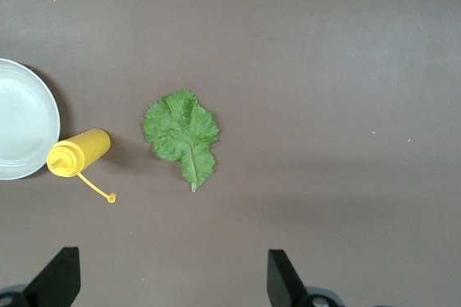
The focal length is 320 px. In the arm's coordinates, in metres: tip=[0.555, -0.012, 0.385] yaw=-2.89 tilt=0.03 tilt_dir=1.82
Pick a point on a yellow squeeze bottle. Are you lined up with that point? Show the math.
Yellow squeeze bottle: pixel (75, 153)
Where the gripper would land: (188, 143)
Error right in the picture ≈ -0.140 m
Error up in the picture ≈ 0.009 m, ignoring height (the point only appears below the landing spot because of the viewpoint)
Picture right, in the arm's axes = (cos(yaw), sin(yaw)) = (cos(-2.89), sin(-2.89)) = (-0.969, -0.249)
Picture up, in the arm's axes = (-sin(yaw), cos(yaw)) = (0.249, -0.969)
Move = error right * picture right + error up * picture up = -0.140 * (-0.969, -0.249) + 0.009 * (0.249, -0.969) = (0.138, 0.026) m
Target = tip + move = (0.555, -0.012) + (0.138, 0.026) = (0.693, 0.014) m
Distance to move = sqrt(0.138^2 + 0.026^2) = 0.140 m
Lined up (within 0.02 m)? 0.140 >= 0.02, so no
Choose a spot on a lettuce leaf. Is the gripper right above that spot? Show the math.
Lettuce leaf: pixel (180, 128)
Where the gripper would land: (188, 143)
Error right in the picture ≈ -0.014 m
Error up in the picture ≈ 0.024 m
Picture right, in the arm's axes = (cos(yaw), sin(yaw)) = (cos(-2.89), sin(-2.89)) = (-0.969, -0.249)
Picture up, in the arm's axes = (-sin(yaw), cos(yaw)) = (0.249, -0.969)
Move = error right * picture right + error up * picture up = -0.014 * (-0.969, -0.249) + 0.024 * (0.249, -0.969) = (0.020, -0.020) m
Target = tip + move = (0.555, -0.012) + (0.020, -0.020) = (0.575, -0.032) m
Distance to move = sqrt(0.020^2 + (-0.020)^2) = 0.028 m
Lined up (within 0.02 m)? 0.028 >= 0.02, so no
